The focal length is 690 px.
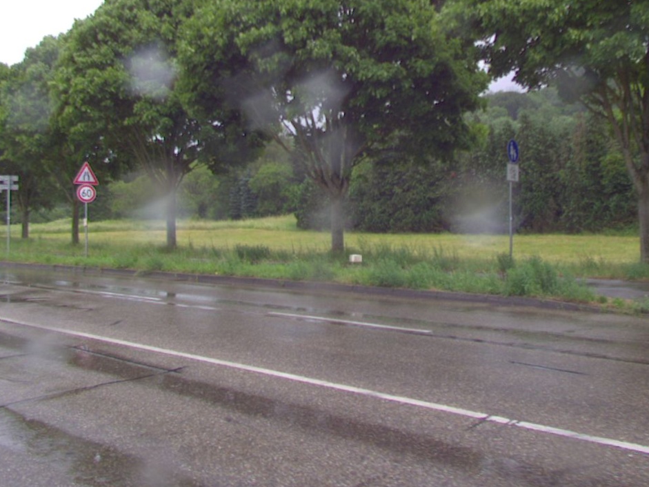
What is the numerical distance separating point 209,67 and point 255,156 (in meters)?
7.45

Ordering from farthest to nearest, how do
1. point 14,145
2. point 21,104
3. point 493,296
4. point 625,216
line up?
point 625,216 → point 14,145 → point 21,104 → point 493,296

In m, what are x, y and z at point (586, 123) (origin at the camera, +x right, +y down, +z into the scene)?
(18.53, -8.29, 48.16)

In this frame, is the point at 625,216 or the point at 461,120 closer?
the point at 461,120

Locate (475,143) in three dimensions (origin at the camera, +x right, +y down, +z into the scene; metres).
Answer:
(4.55, -2.92, 20.59)

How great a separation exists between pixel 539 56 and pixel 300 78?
7747mm

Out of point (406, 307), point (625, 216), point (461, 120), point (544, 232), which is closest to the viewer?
point (406, 307)

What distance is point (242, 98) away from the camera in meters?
22.0

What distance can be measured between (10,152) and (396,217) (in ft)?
102

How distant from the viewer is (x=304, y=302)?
41.8 feet

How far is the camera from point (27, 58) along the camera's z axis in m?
33.1

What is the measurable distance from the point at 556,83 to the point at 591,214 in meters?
31.3

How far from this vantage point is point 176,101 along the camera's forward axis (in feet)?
80.3

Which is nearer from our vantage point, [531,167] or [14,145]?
[14,145]

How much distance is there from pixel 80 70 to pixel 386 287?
17.7 meters

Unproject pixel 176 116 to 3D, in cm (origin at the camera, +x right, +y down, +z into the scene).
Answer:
(-539, -450, 2497)

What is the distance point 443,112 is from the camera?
19985mm

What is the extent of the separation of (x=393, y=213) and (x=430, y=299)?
4550cm

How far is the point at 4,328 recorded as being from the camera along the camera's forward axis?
31.7 ft

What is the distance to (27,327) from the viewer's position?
384 inches

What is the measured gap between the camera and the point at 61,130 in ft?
105

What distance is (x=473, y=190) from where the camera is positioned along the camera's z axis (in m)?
52.7

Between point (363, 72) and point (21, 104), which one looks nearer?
point (363, 72)
